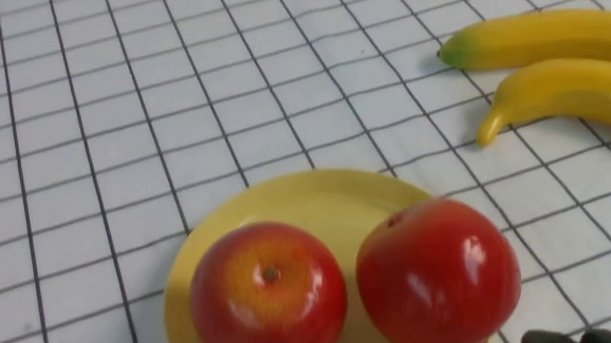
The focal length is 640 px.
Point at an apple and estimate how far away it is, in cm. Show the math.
Location: (267, 290)
Endpoints: (191, 307), (345, 288)
Size in the image = sqrt((345 - 191)**2 + (307 - 288)**2) = 155 px
True size ~ 7.6 cm
Depth = focal length * true size / size in the image = 640 * 7.6 / 155 = 31.4 cm
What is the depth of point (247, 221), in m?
0.412
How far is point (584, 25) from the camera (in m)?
0.482
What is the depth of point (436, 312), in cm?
29.2
